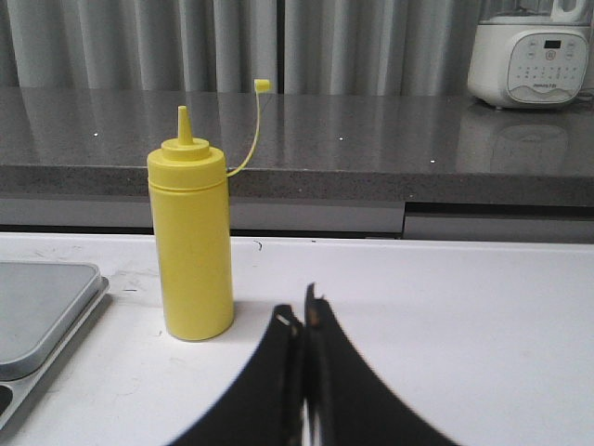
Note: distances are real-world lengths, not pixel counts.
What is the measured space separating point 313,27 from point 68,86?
2.144ft

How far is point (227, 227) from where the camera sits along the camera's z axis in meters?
0.397

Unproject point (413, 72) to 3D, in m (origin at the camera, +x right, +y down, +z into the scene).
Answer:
(0.300, -0.353, 1.158)

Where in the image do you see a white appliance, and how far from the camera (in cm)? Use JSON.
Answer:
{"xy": [531, 55], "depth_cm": 87.0}

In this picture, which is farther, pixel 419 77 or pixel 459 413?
pixel 419 77

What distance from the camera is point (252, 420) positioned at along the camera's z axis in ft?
0.219

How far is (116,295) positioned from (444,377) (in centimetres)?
32.6

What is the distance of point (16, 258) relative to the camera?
0.545 m

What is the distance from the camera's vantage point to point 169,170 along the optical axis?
34.8 centimetres

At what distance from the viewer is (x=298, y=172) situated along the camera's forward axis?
0.568 meters

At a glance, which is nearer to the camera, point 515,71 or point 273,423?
point 273,423

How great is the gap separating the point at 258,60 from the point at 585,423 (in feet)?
3.294

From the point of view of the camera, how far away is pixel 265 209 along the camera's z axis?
597 mm

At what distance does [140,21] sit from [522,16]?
0.832m

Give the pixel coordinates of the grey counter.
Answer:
[371, 139]

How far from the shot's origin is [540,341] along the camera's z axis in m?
0.415

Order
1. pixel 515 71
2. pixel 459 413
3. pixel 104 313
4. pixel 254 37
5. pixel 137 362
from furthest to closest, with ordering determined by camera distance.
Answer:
pixel 254 37, pixel 515 71, pixel 104 313, pixel 137 362, pixel 459 413

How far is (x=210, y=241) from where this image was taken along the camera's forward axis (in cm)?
37.6

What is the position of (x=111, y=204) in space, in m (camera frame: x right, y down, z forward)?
(-0.237, -0.009, 0.596)
